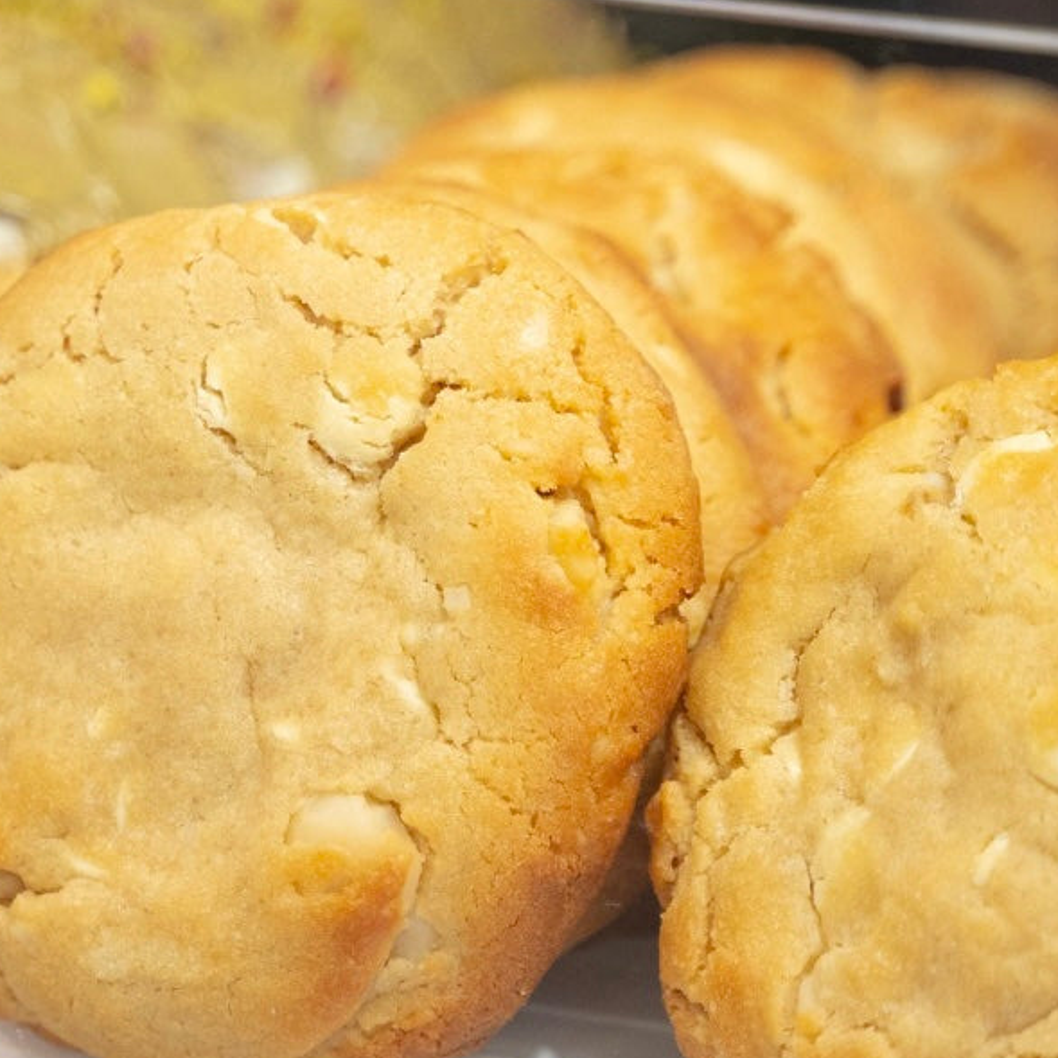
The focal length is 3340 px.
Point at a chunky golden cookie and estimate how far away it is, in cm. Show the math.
Location: (268, 638)
Edge pixels: (54, 1031), (487, 227)
Span in pixels = √((487 - 54)² + (1031 - 227)²) = 913 px
Physical span ≈ 10.4 cm
Distance = focal length × physical span / span in pixels = 3340 × 10.4 / 913 = 38.0 cm
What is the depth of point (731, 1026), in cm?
36.9
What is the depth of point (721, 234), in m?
0.446
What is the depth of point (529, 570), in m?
0.371
